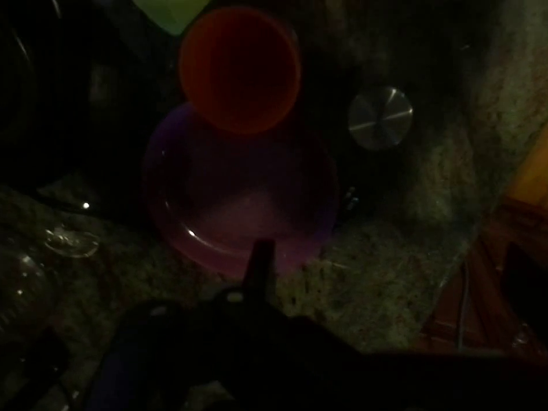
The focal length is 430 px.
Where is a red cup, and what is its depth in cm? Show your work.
Position in the image: (238, 54)
Endpoints: (179, 70), (300, 70)
Apparent size = 300 - 179 = 121 px
True size ≈ 7.7 cm
Distance = focal length × true size / apparent size = 430 × 7.7 / 121 = 27.4 cm
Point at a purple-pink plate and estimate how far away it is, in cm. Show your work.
Position in the image: (238, 190)
Endpoints: (143, 175), (334, 218)
Apparent size = √((334 - 143)² + (218 - 175)²) = 196 px
True size ≈ 18.9 cm
Distance = focal length × true size / apparent size = 430 × 18.9 / 196 = 41.5 cm
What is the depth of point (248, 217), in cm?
43.8
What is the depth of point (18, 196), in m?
0.466
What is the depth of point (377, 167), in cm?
40.4
